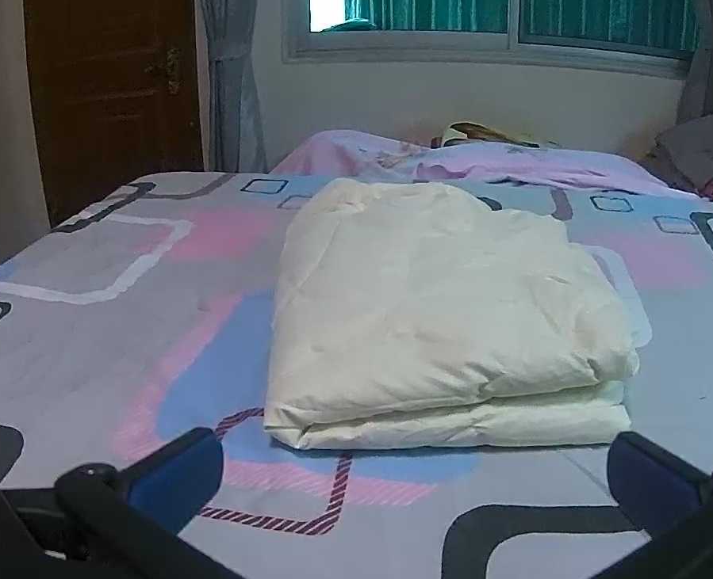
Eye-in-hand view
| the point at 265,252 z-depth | 67 cm |
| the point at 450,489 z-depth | 35 cm |
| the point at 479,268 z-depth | 43 cm |
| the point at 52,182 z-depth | 240 cm |
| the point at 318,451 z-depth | 38 cm |
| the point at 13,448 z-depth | 38 cm |
